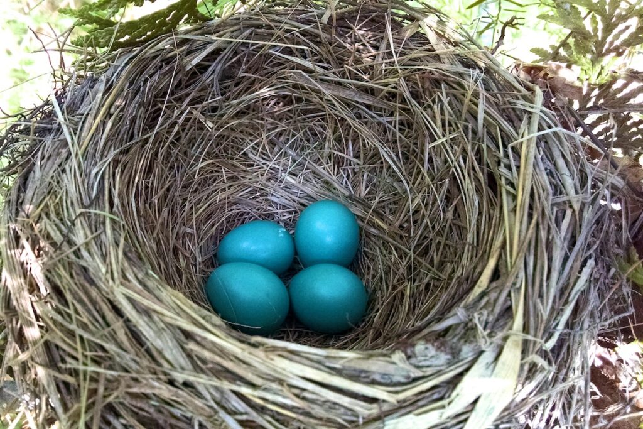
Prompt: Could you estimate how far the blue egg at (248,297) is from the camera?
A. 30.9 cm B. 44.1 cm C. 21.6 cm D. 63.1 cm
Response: C

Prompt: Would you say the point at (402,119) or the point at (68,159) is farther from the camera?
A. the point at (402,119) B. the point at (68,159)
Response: A

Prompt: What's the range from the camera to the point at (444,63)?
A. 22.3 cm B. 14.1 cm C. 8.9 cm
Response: A

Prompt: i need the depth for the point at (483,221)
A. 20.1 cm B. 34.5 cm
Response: A

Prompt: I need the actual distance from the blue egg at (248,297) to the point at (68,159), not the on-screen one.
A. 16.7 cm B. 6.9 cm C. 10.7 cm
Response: B

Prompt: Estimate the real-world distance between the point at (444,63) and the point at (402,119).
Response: 2.5 cm.

